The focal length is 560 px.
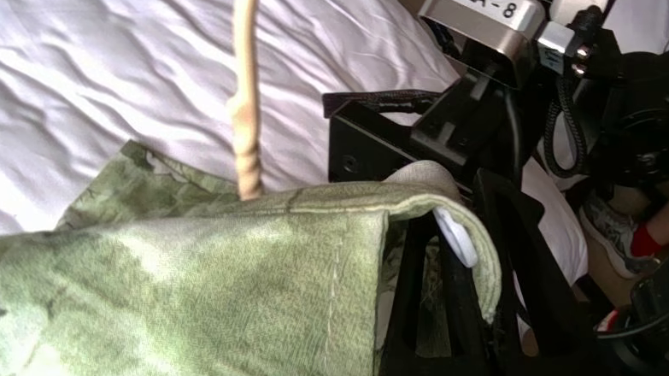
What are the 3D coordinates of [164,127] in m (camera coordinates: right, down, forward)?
(-0.160, -0.056, 0.556)

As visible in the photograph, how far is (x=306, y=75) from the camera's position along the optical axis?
2.120 ft

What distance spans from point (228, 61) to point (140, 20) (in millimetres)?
93

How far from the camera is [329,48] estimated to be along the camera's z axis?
68.7cm

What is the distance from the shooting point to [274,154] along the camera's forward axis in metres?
0.583

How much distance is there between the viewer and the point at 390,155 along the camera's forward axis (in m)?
0.241

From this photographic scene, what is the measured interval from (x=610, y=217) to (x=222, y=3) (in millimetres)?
1307

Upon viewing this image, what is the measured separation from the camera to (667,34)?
3.557 ft

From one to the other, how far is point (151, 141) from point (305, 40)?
0.229 metres

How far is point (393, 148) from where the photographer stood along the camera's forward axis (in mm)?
239

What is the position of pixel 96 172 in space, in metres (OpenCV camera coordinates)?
(-0.203, -0.012, 0.508)

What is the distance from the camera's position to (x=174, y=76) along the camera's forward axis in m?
0.585

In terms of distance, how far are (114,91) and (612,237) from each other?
140.5cm

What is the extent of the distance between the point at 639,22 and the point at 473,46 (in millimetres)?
1048

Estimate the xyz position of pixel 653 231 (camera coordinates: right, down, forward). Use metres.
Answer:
(0.858, 0.116, 1.384)

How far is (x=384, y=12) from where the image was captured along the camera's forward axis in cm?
75.4

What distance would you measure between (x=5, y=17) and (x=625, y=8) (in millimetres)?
1064

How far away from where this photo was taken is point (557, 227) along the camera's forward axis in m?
0.691
